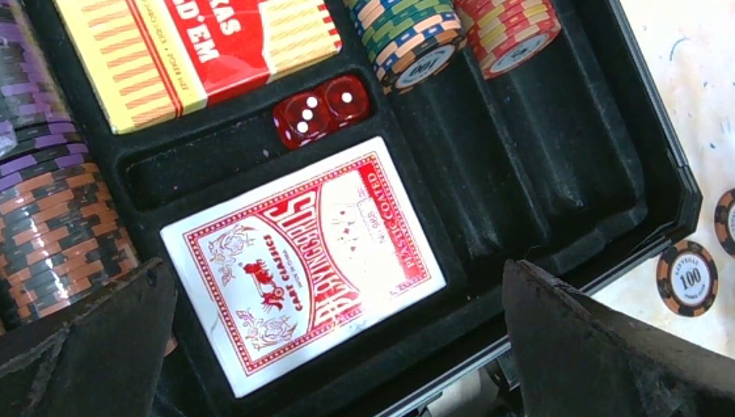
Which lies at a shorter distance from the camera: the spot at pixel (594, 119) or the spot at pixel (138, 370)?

the spot at pixel (138, 370)

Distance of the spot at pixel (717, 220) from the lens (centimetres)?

It's about 31.9 centimeters away.

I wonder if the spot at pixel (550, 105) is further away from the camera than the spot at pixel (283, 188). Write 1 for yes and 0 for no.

1

